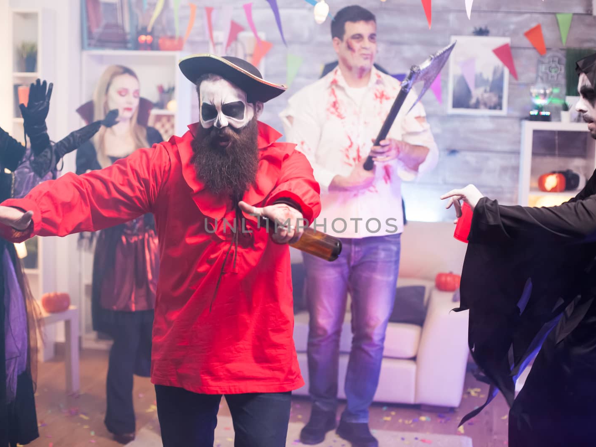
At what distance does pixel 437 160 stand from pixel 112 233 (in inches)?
63.3

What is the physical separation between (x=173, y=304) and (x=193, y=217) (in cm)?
26

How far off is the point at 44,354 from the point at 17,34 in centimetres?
162

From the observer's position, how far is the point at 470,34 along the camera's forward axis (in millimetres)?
2787

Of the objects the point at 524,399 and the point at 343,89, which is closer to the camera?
the point at 524,399

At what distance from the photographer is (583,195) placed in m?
1.70

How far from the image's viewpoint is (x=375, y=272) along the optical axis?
8.57 ft

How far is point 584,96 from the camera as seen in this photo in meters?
1.59

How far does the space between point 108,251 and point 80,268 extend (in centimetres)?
68

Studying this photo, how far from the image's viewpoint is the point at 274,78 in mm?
2942

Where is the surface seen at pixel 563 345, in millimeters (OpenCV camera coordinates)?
(733, 338, 1593)

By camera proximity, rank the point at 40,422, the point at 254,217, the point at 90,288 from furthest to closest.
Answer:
the point at 90,288 > the point at 40,422 > the point at 254,217

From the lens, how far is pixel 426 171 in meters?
2.78

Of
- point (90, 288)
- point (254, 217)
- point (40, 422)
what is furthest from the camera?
point (90, 288)

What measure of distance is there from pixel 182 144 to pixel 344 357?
1.52m

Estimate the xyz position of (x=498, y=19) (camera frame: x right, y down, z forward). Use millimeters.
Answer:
(964, -984, 2779)

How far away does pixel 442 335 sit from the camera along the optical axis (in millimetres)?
2723

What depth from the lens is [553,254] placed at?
1623 millimetres

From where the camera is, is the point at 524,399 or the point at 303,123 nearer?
the point at 524,399

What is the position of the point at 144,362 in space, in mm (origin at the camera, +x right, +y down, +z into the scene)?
(-775, 701, 2914)

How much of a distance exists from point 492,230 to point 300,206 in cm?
49

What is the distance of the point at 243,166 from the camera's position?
1662mm

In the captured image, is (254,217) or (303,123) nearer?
(254,217)
